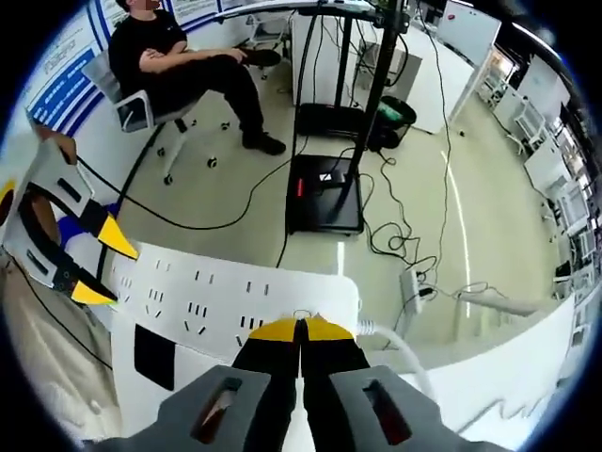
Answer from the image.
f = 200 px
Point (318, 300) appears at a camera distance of 12.6 cm.
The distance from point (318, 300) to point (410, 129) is 165.1 cm.
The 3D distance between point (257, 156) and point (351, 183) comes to 59.7 cm.
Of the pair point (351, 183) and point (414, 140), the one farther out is point (414, 140).
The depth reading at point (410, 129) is 125.4 cm.
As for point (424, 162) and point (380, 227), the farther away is point (424, 162).
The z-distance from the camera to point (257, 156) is 113.5 cm.
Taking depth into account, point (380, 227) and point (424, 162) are 67.1 cm apart.
